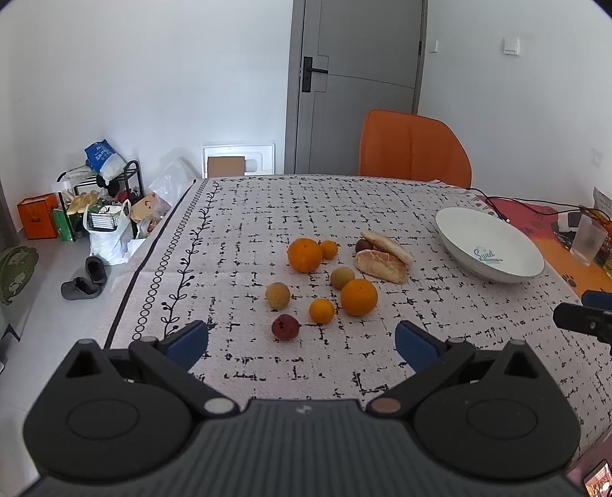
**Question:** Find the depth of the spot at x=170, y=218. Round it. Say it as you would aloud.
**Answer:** Forty-five centimetres

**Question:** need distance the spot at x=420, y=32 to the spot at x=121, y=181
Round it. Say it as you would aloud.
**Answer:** Two hundred twenty-seven centimetres

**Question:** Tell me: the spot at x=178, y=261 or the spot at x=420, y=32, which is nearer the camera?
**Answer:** The spot at x=178, y=261

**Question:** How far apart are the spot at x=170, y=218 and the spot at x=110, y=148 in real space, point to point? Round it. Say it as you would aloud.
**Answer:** One hundred sixty-five centimetres

